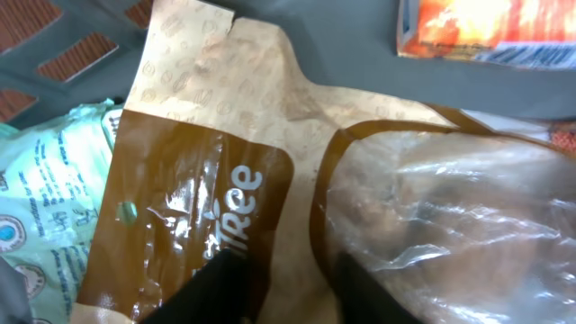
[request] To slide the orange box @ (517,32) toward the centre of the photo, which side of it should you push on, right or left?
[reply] right
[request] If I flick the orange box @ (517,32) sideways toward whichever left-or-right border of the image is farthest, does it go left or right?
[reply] left
